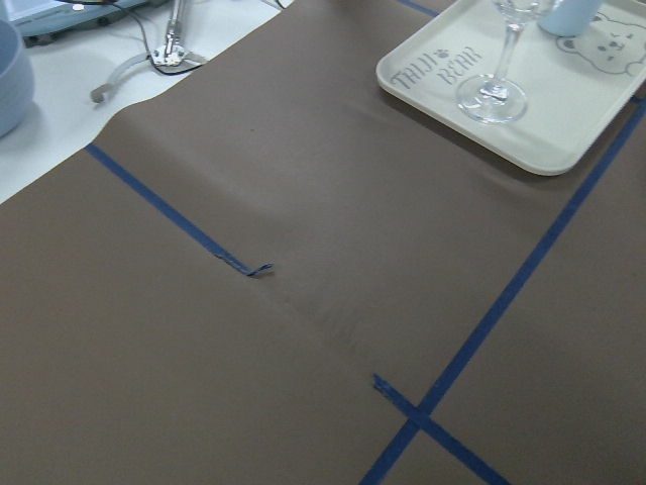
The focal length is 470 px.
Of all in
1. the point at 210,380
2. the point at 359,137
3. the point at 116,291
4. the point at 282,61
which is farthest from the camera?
the point at 282,61

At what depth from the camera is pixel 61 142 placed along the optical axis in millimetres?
598

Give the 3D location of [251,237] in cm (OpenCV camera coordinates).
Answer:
(-6.2, -0.6, 40.6)

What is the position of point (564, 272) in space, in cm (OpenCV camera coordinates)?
(19.3, 2.2, 37.5)

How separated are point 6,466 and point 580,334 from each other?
0.416 metres

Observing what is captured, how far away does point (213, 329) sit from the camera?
0.362 meters

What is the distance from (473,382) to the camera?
33.3 centimetres

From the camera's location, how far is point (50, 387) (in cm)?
34.4

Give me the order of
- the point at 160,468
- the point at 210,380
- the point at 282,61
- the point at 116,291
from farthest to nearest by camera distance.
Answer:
the point at 282,61
the point at 116,291
the point at 210,380
the point at 160,468

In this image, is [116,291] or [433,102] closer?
[116,291]

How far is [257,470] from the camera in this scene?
12.17 inches

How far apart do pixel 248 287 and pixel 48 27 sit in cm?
58.7

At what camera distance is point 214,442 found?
1.049ft

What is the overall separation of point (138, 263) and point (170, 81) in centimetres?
36.5

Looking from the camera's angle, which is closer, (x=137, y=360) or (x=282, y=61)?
(x=137, y=360)

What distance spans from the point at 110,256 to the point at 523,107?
16.40 inches

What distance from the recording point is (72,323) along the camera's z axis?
0.371 metres

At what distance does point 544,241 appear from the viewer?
39.1cm

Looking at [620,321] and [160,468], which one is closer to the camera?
[160,468]

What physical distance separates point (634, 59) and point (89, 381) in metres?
0.613

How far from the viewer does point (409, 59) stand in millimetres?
519

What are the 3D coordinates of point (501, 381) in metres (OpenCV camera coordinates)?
(0.126, 0.096, 0.333)

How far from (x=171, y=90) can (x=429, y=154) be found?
28.6 cm
